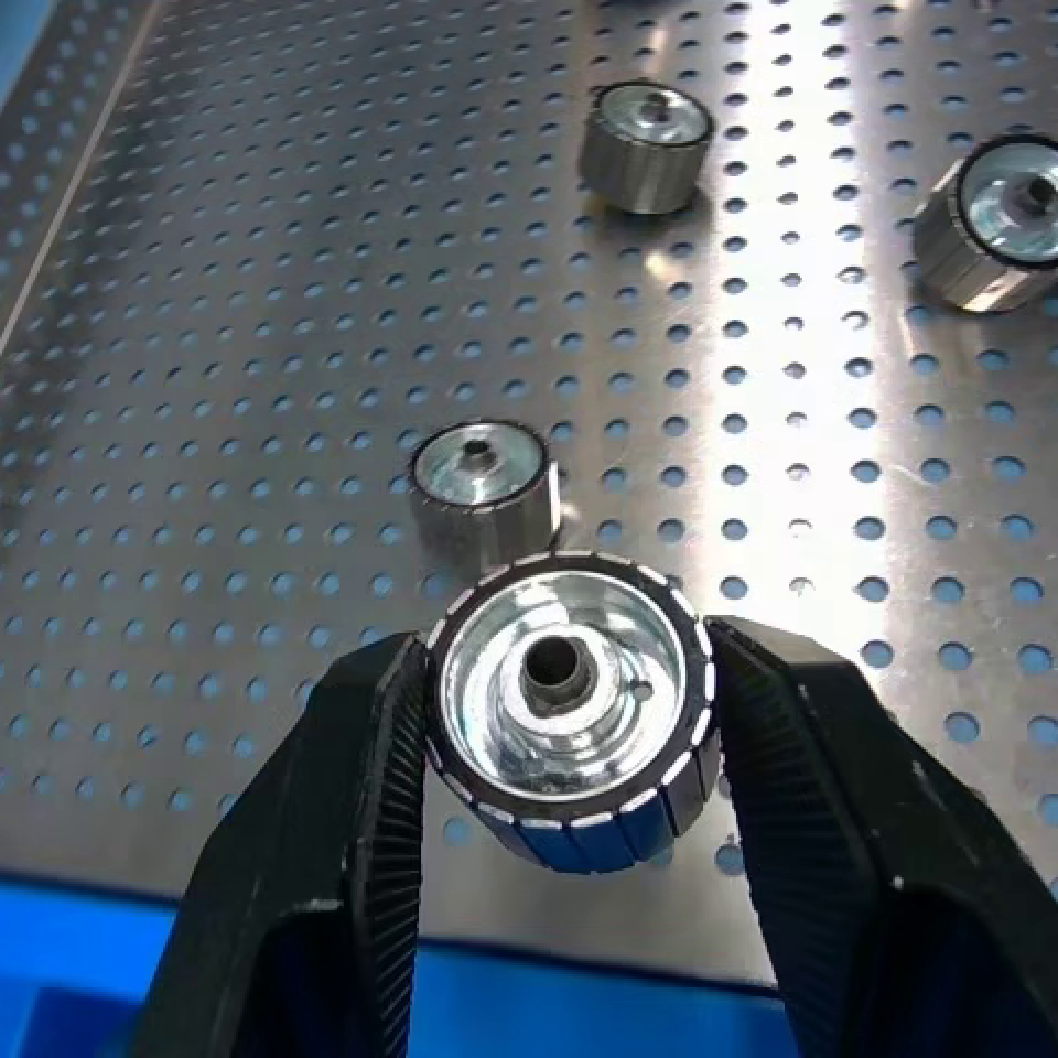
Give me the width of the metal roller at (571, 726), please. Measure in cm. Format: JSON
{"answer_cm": 3.3}

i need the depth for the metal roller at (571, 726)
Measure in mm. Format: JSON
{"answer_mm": 98}

